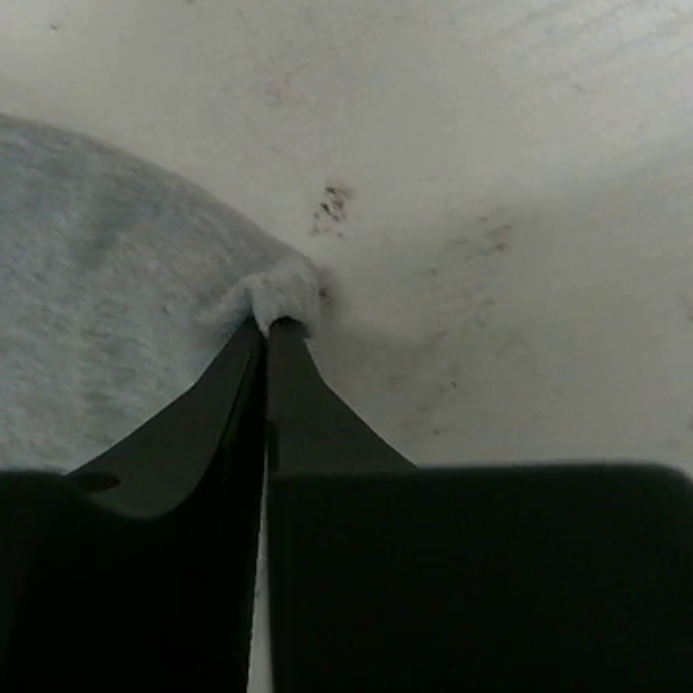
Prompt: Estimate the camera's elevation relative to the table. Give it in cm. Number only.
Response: 14.0

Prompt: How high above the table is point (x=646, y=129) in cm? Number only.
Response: 0.0

